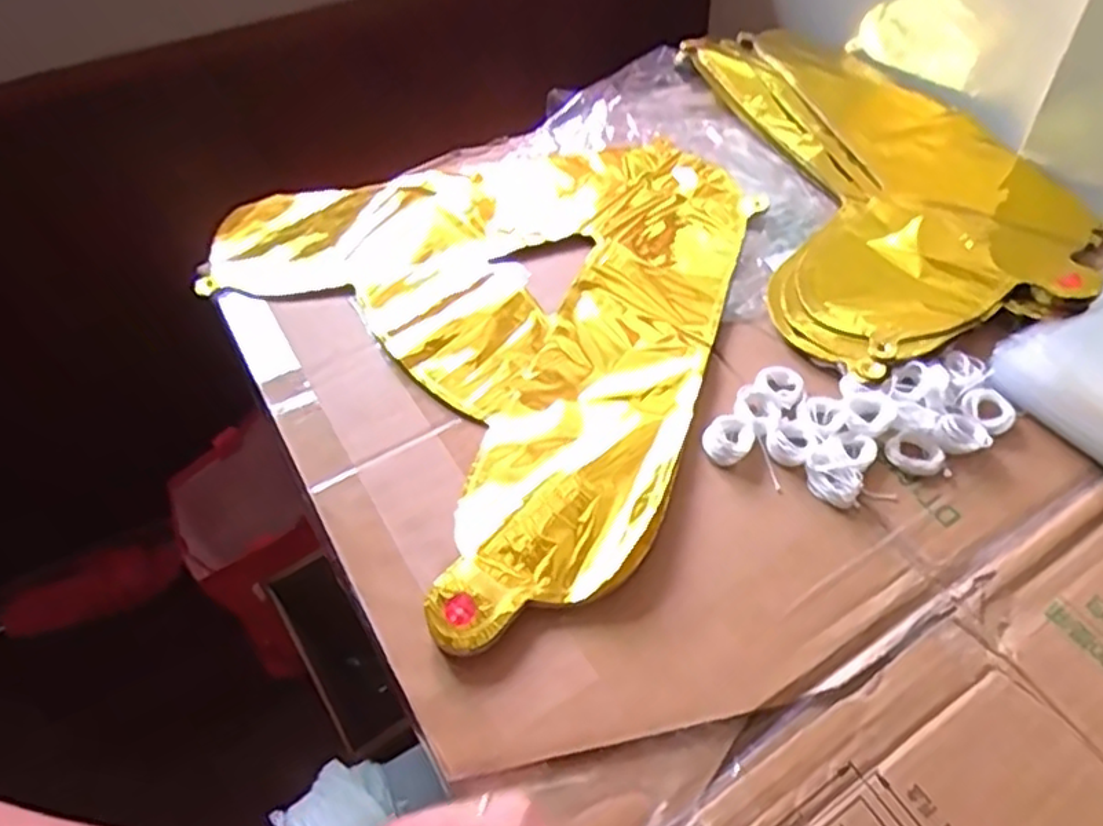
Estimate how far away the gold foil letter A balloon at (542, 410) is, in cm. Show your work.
Opposite edges: (192, 285), (729, 282)
Actual size ≈ 35.5 cm
Size in the image = √((729 − 192)² + (285 − 282)²) = 537 px
Focal length ≈ 780 px
Distance = focal length × actual size / size in the image = 780 × 35.5 / 537 = 51.6 cm
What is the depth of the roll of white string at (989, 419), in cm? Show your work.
Opposite edges: (967, 391), (1011, 427)
Actual size ≈ 3.3 cm
Size in the image = √((1011 − 967)² + (427 − 391)²) = 57 px
Distance = focal length × actual size / size in the image = 780 × 3.3 / 57 = 45.2 cm
